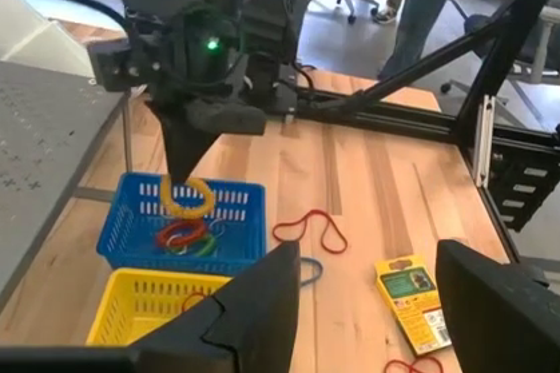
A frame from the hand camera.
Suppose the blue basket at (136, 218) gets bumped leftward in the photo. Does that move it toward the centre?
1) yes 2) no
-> 2
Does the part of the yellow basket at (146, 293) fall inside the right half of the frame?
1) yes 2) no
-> 2
